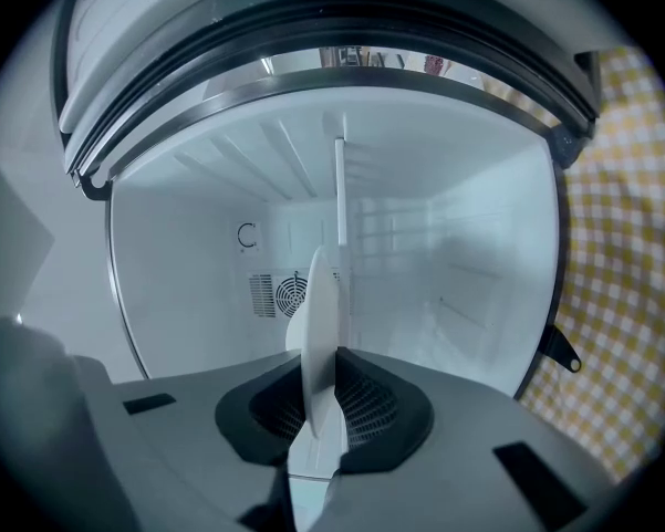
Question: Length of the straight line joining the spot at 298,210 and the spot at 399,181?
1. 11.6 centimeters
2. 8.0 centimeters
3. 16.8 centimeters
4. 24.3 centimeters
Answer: 3. 16.8 centimeters

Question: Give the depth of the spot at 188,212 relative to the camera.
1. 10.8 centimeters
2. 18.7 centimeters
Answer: 2. 18.7 centimeters

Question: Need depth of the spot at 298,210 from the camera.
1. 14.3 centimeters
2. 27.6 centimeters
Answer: 2. 27.6 centimeters

